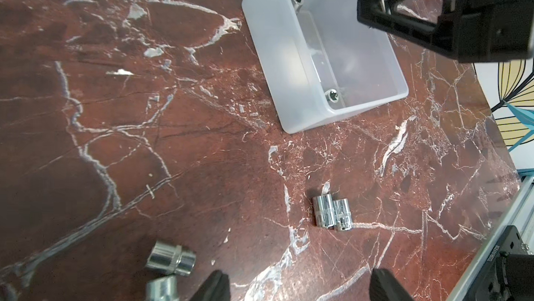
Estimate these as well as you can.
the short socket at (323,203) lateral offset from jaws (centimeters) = right 2.1
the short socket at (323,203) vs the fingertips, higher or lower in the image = higher
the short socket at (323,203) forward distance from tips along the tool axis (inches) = 4.2
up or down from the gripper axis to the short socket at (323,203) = down
